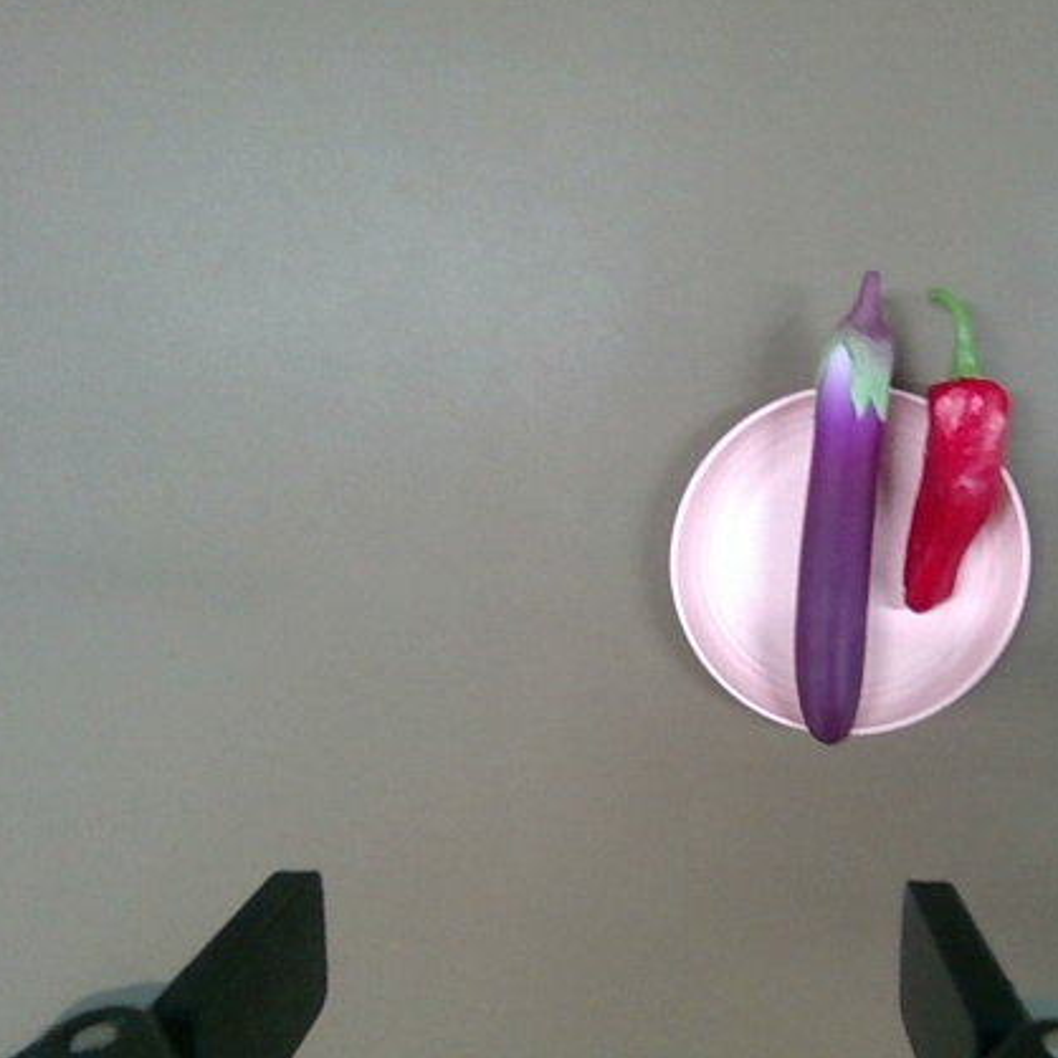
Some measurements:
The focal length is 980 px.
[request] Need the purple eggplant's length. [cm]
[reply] 24.6
